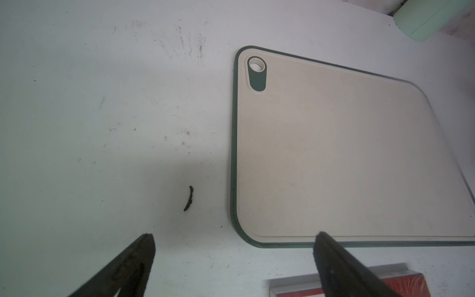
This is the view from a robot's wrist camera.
Looking down the gripper's axis, the fingertips are behind the small dark curved scrap seen at 190,199 by 79 millimeters.
To grasp the small dark curved scrap seen at 190,199, the jaws have to slide left.
